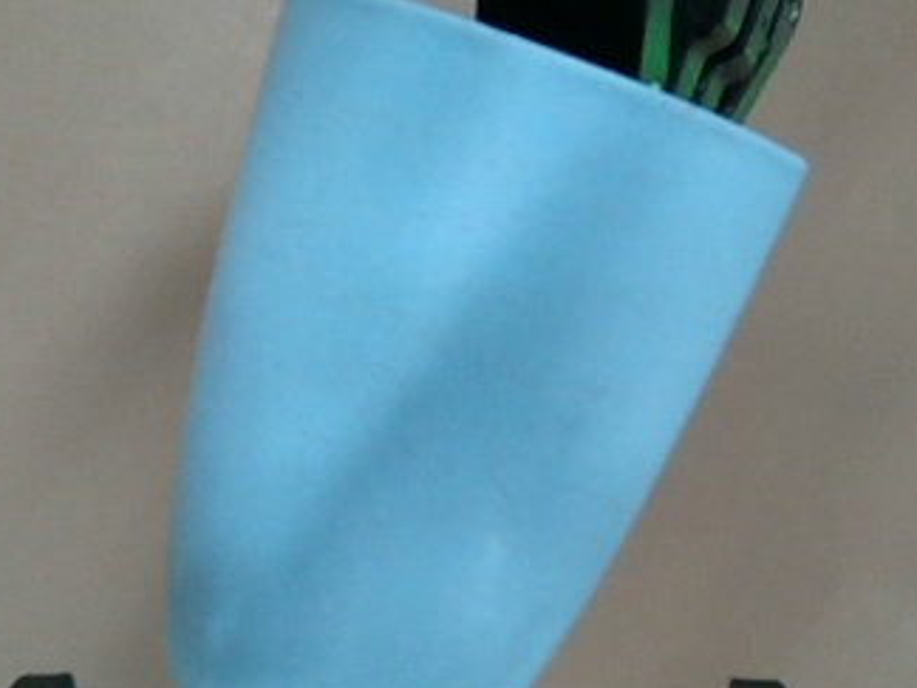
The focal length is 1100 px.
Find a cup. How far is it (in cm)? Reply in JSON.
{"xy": [496, 247], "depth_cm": 12.0}
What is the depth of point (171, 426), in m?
0.550
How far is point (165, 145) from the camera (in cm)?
55.4
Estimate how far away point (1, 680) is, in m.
0.524
